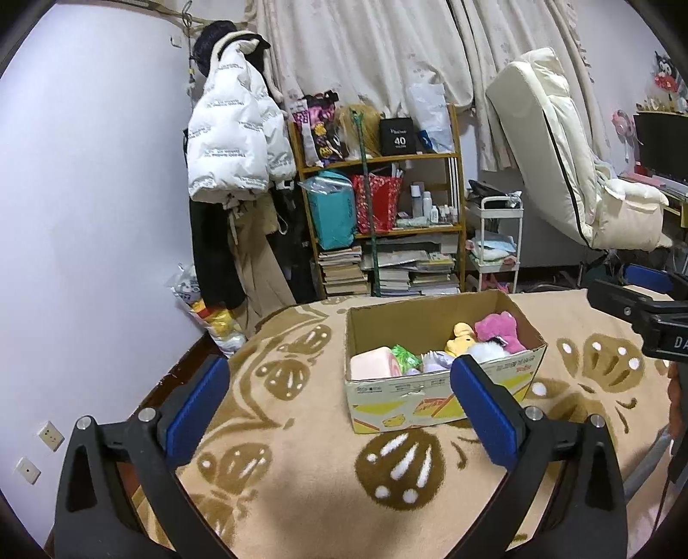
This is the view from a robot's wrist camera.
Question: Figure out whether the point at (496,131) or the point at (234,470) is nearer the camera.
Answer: the point at (234,470)

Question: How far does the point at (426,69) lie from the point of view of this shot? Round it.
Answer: 89 cm

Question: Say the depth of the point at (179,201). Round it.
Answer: 107 cm

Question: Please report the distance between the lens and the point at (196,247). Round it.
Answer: 97 cm

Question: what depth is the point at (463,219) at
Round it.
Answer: 106 cm

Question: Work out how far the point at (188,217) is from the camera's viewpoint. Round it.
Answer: 112 cm

